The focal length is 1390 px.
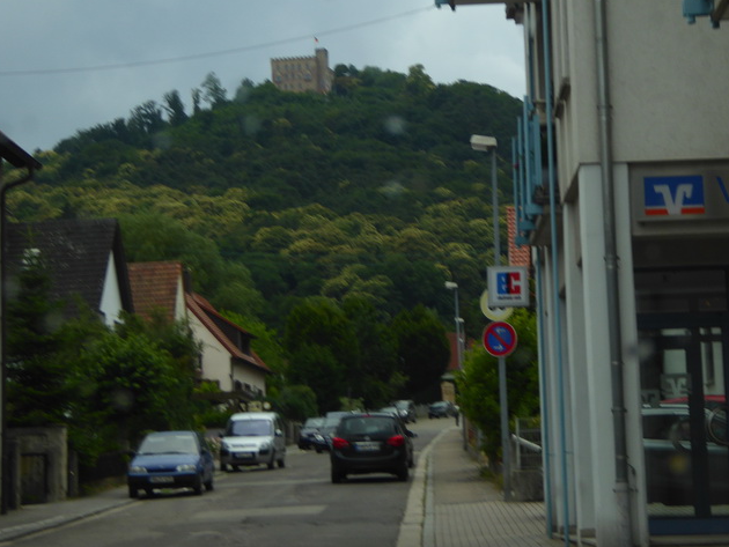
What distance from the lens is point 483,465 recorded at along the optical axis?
1359 inches

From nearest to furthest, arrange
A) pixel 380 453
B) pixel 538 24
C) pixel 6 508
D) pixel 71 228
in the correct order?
1. pixel 538 24
2. pixel 6 508
3. pixel 380 453
4. pixel 71 228

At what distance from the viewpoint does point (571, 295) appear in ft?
48.5

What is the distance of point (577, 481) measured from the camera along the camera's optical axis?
14497 millimetres

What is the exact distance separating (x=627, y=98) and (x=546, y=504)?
5896mm

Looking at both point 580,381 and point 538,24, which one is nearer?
point 580,381

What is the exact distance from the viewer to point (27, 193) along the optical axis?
262 ft

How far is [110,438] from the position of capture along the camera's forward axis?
36673 mm

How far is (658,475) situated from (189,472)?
16.8m

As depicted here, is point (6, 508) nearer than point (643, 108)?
No

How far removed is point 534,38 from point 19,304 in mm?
14483

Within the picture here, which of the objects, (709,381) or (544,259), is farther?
(544,259)

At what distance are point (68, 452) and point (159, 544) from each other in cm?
1278

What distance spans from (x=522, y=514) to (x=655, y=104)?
362 inches

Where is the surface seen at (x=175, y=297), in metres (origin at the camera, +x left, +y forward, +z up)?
(8.67, 63.75, -1.11)

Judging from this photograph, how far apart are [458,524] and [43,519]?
8028 millimetres

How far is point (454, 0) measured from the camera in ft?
58.7

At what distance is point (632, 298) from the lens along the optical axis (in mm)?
12857

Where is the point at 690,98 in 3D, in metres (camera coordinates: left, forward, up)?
(-3.02, 12.88, 1.62)

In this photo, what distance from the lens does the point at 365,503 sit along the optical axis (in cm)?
2450

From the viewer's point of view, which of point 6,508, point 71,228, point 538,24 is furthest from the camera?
point 71,228

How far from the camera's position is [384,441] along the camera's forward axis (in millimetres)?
31416

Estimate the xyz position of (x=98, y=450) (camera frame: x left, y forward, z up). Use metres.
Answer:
(6.18, 32.36, -4.12)
